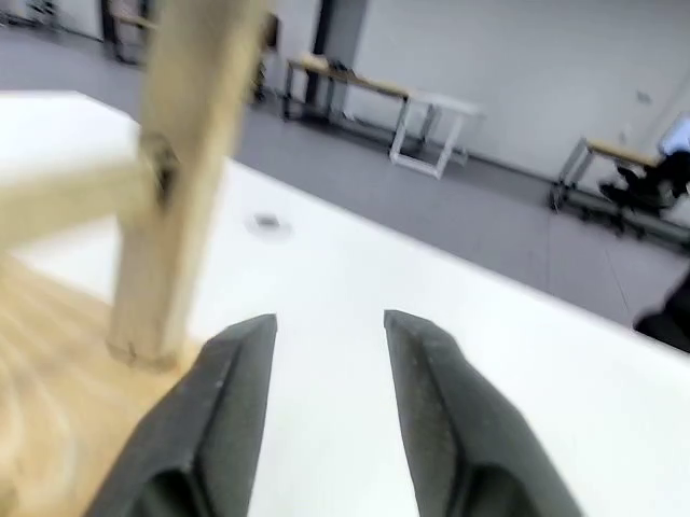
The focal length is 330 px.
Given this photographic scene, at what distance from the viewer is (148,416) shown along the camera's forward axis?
6.0 cm

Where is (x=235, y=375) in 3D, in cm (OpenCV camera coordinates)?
(-2.2, 2.0, 6.8)

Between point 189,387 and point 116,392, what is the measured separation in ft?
0.498

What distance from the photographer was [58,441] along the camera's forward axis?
0.154 meters

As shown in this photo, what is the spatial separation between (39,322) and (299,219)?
0.259 meters

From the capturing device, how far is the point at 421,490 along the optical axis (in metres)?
0.069

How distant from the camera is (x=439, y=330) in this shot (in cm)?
7.9

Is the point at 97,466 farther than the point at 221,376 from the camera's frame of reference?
Yes

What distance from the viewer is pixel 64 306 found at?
8.62 inches

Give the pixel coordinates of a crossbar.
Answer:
[55,207]

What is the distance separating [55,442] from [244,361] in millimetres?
152

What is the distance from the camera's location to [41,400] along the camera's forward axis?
16.7 cm

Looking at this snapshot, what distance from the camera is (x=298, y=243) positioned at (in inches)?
14.06

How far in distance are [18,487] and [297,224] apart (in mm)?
307

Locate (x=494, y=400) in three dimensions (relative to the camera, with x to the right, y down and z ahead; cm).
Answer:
(2.9, 2.3, 6.2)

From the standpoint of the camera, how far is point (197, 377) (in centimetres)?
6.6

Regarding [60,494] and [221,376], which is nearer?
[221,376]
